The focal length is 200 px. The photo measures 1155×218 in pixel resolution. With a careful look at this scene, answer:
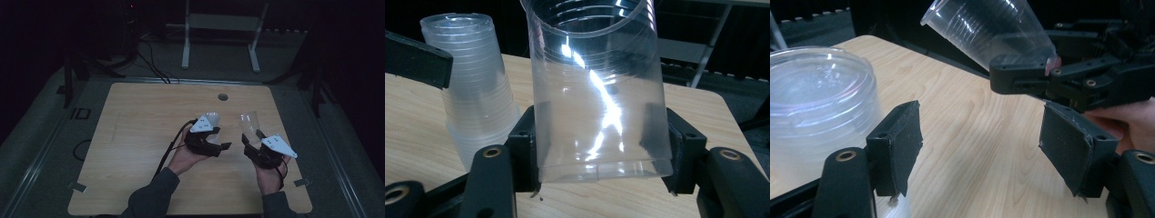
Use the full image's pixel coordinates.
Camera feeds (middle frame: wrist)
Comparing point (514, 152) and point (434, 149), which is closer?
point (514, 152)

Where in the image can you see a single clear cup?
[598, 91]

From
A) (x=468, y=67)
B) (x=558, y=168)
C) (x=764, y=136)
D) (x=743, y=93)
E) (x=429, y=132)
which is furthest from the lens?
(x=743, y=93)

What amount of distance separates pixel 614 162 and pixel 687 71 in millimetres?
2213

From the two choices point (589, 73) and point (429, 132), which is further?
point (429, 132)

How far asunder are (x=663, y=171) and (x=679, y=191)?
0.017m

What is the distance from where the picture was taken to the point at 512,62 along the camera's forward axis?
0.539 m

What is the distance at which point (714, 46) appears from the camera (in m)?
1.848

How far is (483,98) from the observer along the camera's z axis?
16.5 centimetres

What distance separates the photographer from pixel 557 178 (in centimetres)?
6.8

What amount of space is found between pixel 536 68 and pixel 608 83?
0.028 metres

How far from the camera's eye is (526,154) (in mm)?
72

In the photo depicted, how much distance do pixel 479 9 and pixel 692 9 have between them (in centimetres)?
169.5

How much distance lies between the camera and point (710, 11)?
1618mm

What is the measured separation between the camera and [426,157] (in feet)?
0.877

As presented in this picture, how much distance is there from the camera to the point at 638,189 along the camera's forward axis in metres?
0.245

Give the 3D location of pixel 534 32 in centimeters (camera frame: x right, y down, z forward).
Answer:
(-1.7, -2.9, 7.7)

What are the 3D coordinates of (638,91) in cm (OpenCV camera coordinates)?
(2.2, -0.6, 7.1)
